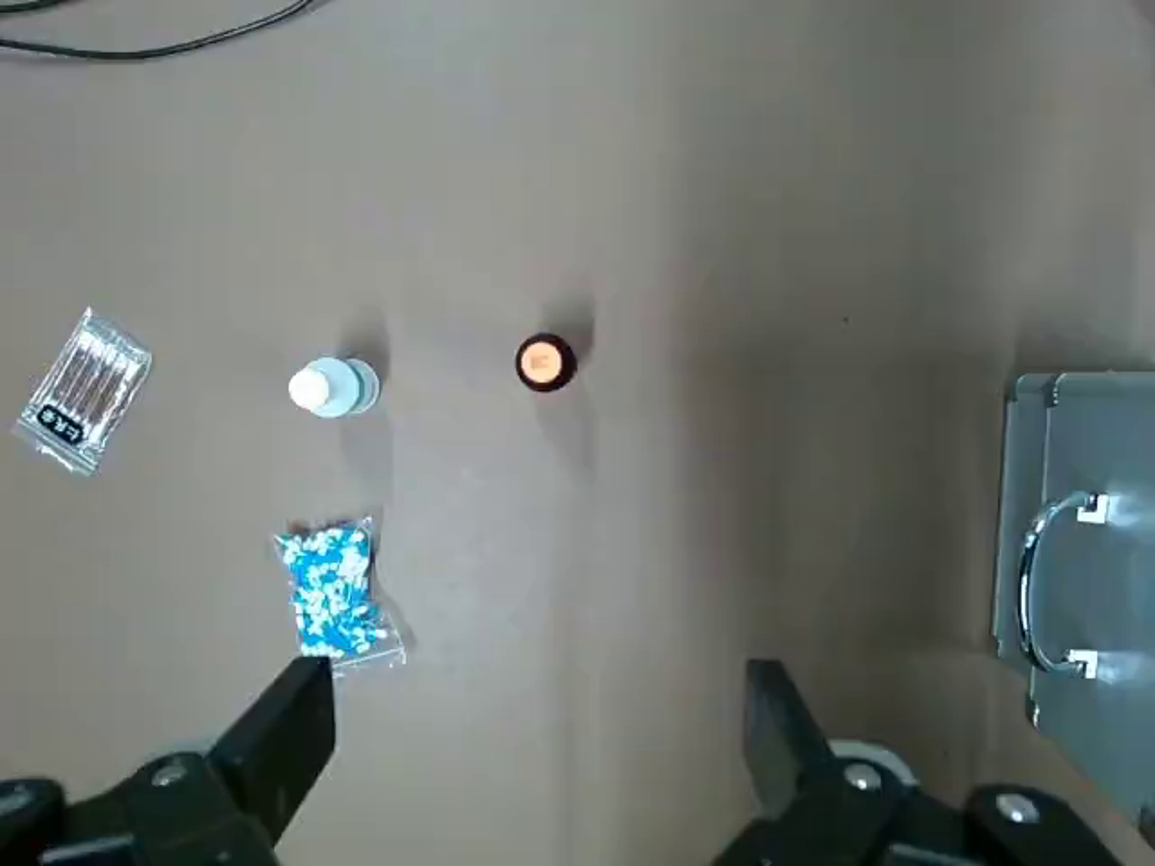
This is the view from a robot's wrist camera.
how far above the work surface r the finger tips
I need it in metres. ~0.453 meters
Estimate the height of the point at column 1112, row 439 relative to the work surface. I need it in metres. ~0.159 meters
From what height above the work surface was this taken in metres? ~0.603 meters
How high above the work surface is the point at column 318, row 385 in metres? ~0.095 meters
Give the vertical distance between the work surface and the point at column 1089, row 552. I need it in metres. ~0.175 meters
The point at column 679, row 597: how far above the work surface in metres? ~0.000 meters
